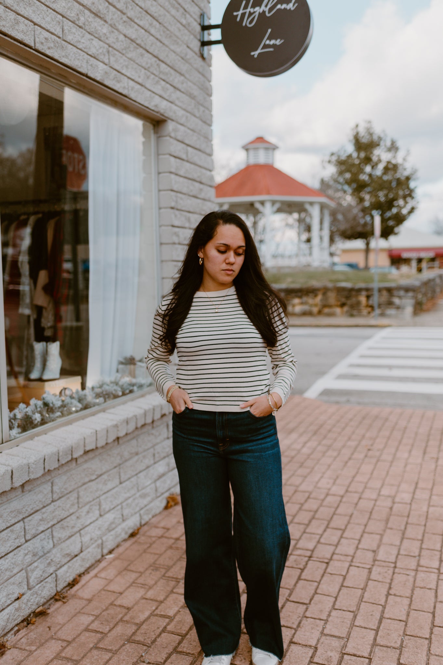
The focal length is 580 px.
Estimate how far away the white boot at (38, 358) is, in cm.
405.9
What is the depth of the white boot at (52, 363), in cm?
400.8
